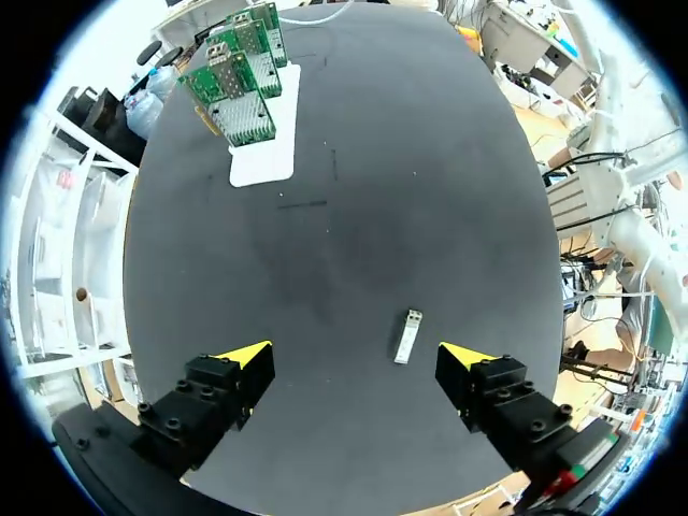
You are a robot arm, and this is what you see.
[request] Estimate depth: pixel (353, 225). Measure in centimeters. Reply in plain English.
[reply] Measured from the camera, pixel (353, 225) is 23.3 cm away.
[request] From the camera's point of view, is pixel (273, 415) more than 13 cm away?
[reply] Yep.
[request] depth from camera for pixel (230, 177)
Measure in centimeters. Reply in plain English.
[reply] From where the picture was taken, pixel (230, 177) is about 23.3 cm away.
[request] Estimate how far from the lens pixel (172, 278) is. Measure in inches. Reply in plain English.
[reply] Pixel (172, 278) appears at a camera distance of 8.5 in.
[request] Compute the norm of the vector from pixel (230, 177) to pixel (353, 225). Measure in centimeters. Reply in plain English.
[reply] distance from pixel (230, 177) to pixel (353, 225) is roughly 16.3 cm
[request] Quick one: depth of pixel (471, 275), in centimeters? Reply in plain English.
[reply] From the lens, pixel (471, 275) is about 23.1 cm away.
